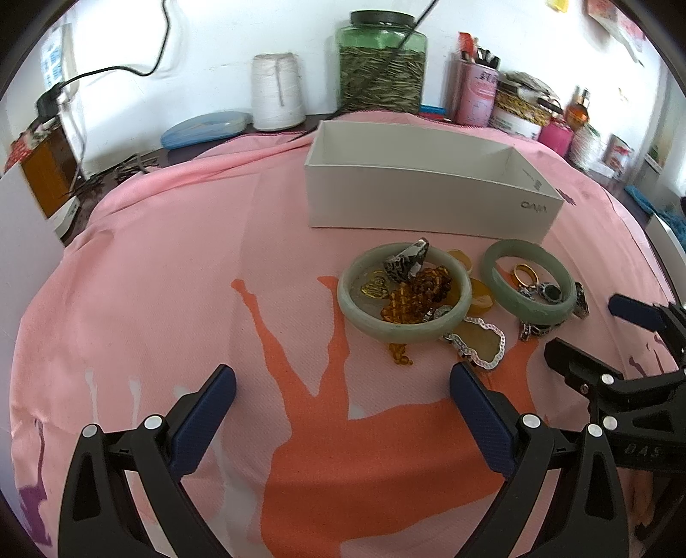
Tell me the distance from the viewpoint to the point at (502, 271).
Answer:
15.4 centimetres, roughly.
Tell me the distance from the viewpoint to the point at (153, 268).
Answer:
15.5 centimetres, roughly.
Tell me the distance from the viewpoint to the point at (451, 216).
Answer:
15.4 centimetres, roughly.
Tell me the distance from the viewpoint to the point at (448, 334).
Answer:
12.2 centimetres, roughly.
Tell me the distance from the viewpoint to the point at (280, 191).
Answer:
20.0 centimetres, roughly.
